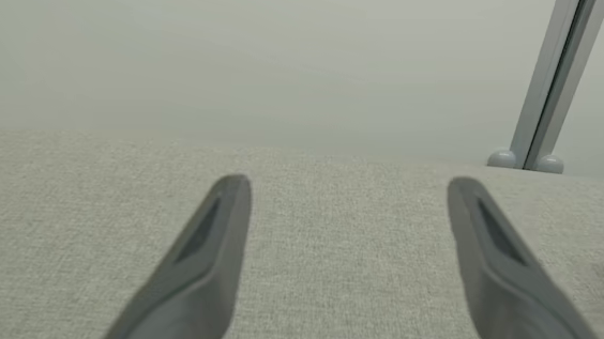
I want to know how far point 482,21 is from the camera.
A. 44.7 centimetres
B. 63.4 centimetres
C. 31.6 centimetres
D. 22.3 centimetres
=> B.
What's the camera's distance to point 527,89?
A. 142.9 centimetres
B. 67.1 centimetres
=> B.
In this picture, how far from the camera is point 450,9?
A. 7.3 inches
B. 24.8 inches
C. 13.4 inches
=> B.
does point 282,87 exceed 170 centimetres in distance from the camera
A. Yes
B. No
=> B.
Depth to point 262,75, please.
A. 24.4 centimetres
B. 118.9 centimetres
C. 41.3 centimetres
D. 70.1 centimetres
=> D.
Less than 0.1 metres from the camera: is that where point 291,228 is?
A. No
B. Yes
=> A.
